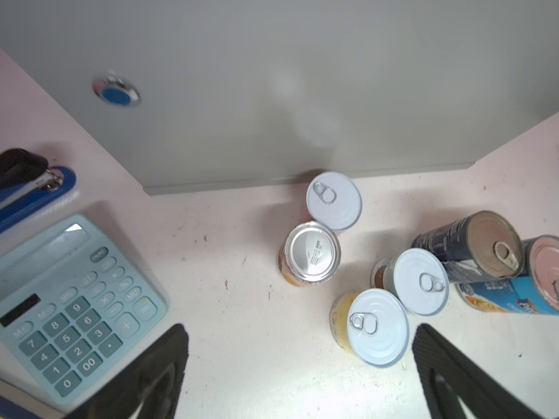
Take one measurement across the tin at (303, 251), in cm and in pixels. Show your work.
Real size ~ 6.3 cm
Edge pixels: (285, 240), (334, 271)
Size in the image = sqrt((334 - 285)**2 + (271 - 240)**2) = 58 px
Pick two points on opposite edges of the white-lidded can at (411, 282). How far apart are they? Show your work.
Real size ~ 7.3 cm
Edge pixels: (400, 300), (431, 253)
Size in the image = sqrt((431 - 400)**2 + (300 - 253)**2) = 56 px
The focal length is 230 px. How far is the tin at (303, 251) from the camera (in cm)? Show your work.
Depth = focal length * real size / size in the image = 230 * 6.3 / 58 = 25.0 cm
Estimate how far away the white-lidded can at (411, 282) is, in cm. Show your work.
Depth = focal length * real size / size in the image = 230 * 7.3 / 56 = 30.0 cm
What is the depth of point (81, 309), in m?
0.247
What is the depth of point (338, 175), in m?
0.311
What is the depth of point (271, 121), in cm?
22.5
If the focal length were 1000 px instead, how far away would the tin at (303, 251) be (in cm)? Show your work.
Depth = focal length * real size / size in the image = 1000 * 6.3 / 58 = 108.6 cm
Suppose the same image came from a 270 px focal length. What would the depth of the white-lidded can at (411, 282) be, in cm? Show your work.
Depth = focal length * real size / size in the image = 270 * 7.3 / 56 = 35.2 cm
